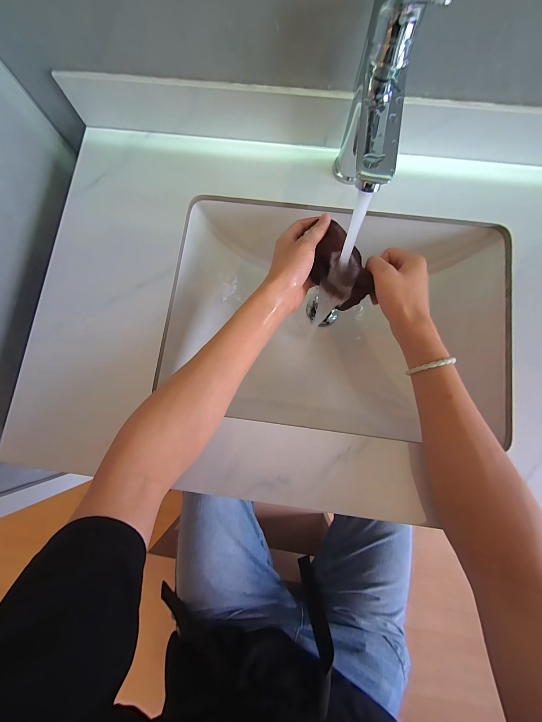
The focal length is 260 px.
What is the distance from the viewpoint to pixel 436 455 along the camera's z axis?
0.28 meters

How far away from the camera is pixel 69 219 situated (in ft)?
1.22

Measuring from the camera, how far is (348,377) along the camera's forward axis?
0.44 metres

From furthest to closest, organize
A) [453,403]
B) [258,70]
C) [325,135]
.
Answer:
[325,135] > [258,70] > [453,403]

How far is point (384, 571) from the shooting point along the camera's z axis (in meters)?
0.50

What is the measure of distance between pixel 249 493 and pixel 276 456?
53 millimetres

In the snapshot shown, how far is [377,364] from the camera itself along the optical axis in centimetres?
44.3

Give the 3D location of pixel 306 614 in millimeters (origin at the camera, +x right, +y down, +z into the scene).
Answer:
(67, 477, 492)

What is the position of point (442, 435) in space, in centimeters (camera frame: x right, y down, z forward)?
(18.4, 8.0, 28.1)

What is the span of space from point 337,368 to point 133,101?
1.588 ft

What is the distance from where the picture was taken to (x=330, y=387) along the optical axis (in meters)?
0.43

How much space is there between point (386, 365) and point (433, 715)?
1297 millimetres

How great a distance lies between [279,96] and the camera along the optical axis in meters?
0.33

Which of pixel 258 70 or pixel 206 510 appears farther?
pixel 206 510

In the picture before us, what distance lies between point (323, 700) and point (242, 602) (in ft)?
0.58

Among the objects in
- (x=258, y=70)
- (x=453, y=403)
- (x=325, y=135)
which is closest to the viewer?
(x=453, y=403)

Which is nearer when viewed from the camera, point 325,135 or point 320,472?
point 320,472

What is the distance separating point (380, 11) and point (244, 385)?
1.320 ft

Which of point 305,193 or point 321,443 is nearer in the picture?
point 321,443

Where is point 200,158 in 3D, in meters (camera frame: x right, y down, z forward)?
(-0.107, -0.307, 0.397)

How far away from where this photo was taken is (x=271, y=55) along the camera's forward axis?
0.975 ft

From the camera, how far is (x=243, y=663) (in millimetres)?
391

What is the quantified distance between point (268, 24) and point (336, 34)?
73mm
